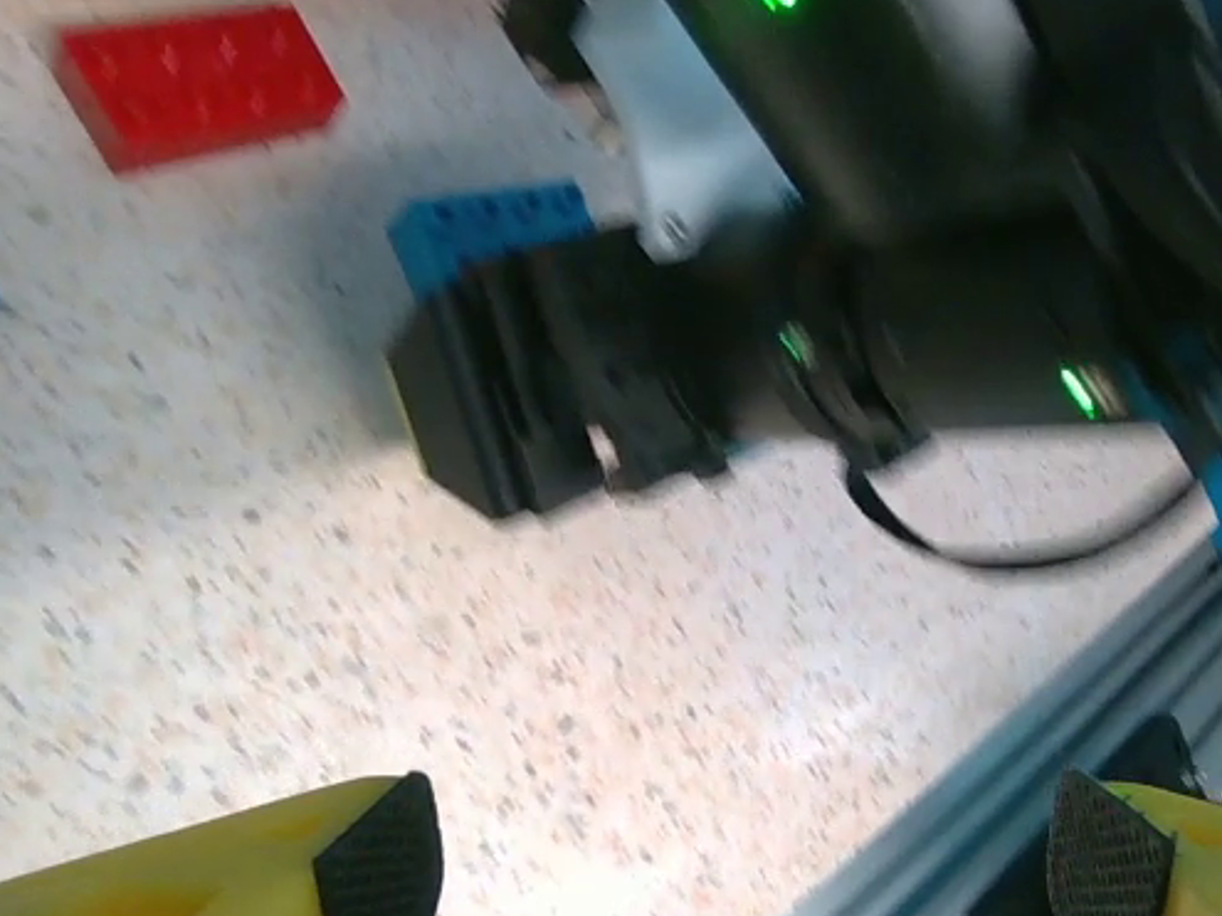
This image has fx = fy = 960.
The glossy red brick located at (166, 90) is roughly 3.6 cm across.
Between the glossy red brick located at (166, 90) and the blue brick located at (445, 233), the one lying at greater depth is the blue brick.
The segment joining the glossy red brick located at (166, 90) and the blue brick located at (445, 233) has a length of 7.9 cm.
